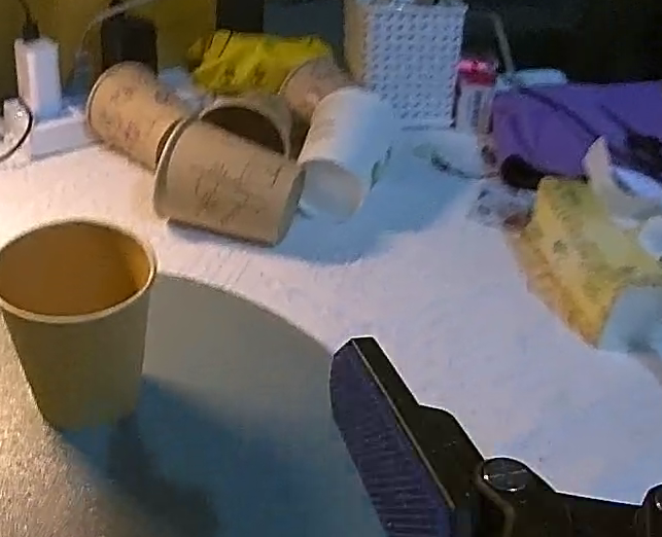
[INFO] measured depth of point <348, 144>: 44 cm
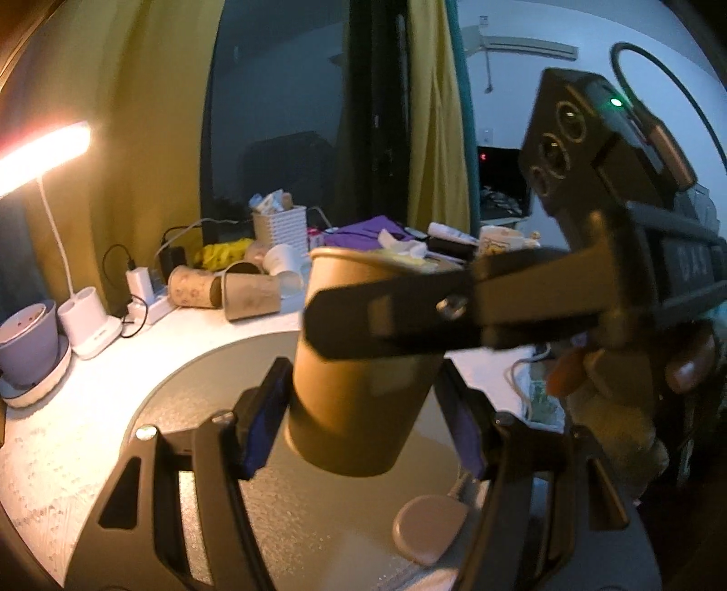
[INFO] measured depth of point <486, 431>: 7 cm
